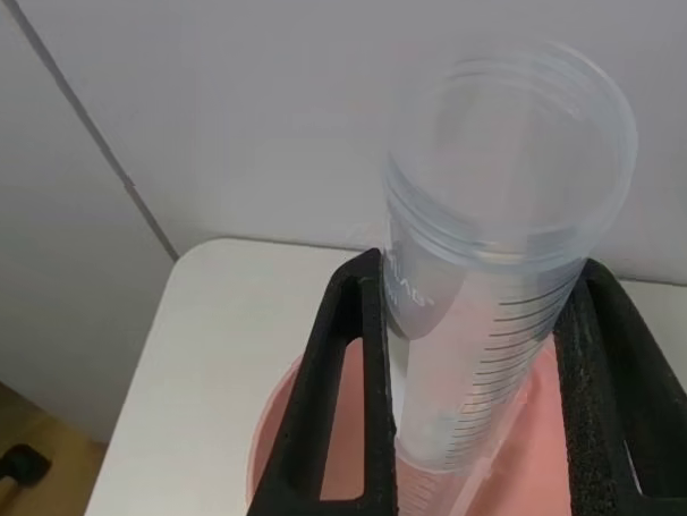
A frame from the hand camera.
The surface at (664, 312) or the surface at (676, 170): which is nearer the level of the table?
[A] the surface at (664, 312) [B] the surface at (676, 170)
[A]
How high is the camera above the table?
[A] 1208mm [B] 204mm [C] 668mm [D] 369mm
[D]
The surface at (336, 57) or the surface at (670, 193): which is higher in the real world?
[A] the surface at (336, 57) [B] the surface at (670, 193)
[A]
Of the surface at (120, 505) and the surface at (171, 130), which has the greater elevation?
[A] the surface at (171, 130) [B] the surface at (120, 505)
[A]
